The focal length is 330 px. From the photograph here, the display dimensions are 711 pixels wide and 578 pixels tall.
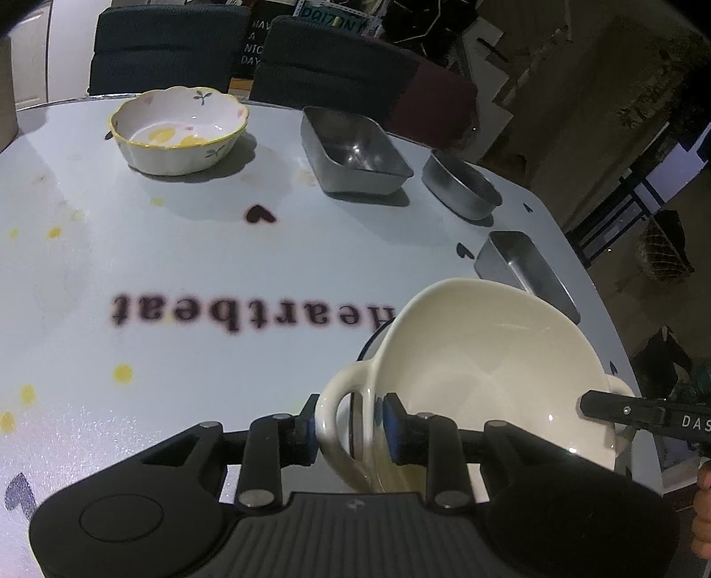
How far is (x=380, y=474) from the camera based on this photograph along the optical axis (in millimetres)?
128

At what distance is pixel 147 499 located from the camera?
0.051m

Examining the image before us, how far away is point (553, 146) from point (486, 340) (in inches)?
114.41

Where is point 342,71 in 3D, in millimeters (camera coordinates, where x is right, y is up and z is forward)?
(-29, 602, 624)

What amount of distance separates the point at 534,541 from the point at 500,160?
3.003 meters

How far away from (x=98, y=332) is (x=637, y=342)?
2361 mm

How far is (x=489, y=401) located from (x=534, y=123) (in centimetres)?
285.0

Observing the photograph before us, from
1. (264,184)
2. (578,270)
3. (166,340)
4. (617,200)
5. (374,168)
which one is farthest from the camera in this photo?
(617,200)

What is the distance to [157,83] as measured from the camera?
52.2cm

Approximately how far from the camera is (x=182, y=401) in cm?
17.5

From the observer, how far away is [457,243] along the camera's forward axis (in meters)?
0.374

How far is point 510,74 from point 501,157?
1.017 m

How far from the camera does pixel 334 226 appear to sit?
0.302 meters

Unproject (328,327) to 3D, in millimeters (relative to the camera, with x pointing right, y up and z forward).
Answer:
(-19, -2, 243)

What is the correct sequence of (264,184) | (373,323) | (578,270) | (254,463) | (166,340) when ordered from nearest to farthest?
1. (254,463)
2. (166,340)
3. (373,323)
4. (264,184)
5. (578,270)

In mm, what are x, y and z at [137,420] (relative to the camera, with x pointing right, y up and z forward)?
(-127, -56, 157)

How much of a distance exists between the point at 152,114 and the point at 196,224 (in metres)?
0.184

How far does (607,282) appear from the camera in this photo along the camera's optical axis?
1780 millimetres

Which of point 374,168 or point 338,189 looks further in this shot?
point 374,168

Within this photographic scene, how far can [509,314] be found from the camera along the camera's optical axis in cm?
20.7

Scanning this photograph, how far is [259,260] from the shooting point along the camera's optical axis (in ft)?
0.821

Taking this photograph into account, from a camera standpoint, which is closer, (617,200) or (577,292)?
(577,292)

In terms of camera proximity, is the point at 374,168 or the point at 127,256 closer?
the point at 127,256
